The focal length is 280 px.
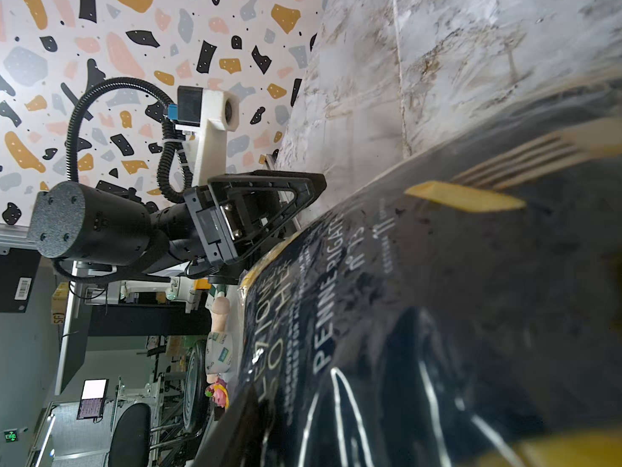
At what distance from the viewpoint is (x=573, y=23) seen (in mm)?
163

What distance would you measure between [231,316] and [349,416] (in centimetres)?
73.4

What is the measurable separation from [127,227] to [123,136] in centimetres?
44.3

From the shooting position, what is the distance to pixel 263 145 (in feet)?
2.175

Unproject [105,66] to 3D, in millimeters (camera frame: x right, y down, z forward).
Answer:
(-368, -279, 511)

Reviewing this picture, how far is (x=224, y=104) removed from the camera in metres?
0.246

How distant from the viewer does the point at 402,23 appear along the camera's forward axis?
300mm

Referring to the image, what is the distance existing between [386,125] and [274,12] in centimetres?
39.4

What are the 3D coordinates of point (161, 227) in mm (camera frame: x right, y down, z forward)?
(-143, -5, 273)

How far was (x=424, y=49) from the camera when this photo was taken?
26.7cm

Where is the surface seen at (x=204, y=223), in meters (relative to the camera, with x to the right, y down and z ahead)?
(-0.088, -0.007, 0.235)

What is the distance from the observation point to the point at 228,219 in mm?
225

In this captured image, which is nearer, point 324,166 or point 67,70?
point 324,166

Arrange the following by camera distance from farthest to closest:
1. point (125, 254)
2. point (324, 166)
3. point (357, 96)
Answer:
point (324, 166)
point (357, 96)
point (125, 254)

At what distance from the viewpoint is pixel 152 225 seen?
0.276 m

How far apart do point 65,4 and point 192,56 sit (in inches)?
7.44

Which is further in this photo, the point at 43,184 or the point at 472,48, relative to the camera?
the point at 43,184

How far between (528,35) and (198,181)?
26.4 centimetres

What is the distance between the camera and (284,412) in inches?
3.05

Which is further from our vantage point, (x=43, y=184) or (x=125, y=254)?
(x=43, y=184)

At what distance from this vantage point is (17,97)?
500mm

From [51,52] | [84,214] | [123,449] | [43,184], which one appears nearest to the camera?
[84,214]
